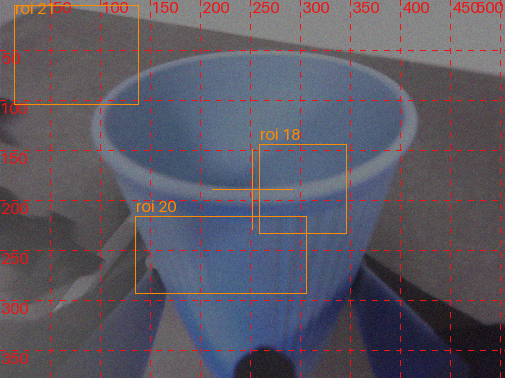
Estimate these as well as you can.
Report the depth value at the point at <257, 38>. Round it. 28 inches
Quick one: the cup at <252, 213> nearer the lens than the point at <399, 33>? Yes
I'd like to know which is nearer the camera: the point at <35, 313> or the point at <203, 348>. The point at <203, 348>
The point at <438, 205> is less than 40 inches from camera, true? Yes
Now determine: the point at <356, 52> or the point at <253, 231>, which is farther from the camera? The point at <356, 52>
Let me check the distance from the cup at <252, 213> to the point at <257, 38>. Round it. 29 inches
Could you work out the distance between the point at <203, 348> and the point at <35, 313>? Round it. 12 inches
